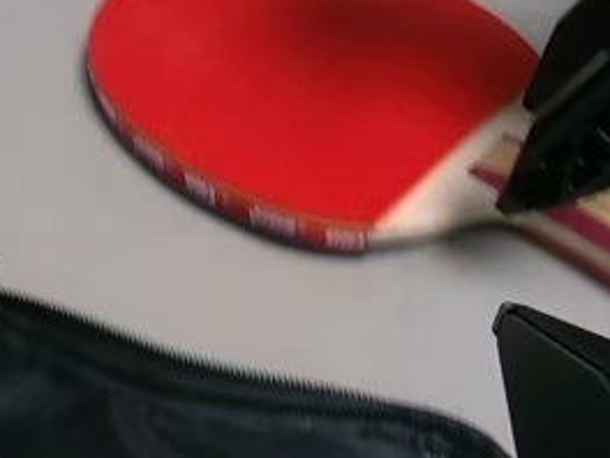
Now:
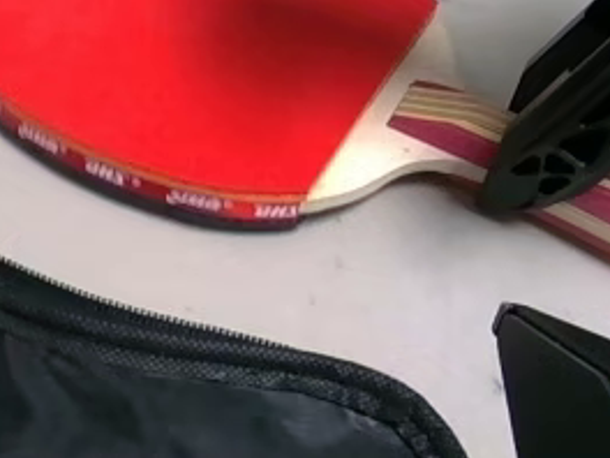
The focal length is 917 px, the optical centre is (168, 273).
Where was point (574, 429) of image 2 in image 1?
on the gripper
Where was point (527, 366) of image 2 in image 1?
on the gripper
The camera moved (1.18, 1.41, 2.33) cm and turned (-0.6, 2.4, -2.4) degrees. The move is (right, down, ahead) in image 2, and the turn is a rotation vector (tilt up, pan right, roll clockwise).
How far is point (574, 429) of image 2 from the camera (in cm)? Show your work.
Match in image 1: it moves with the camera, so can't triangulate
Depth ≈ 10.5 cm
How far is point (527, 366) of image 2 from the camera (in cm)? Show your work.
Match in image 1: it moves with the camera, so can't triangulate
Depth ≈ 11.8 cm
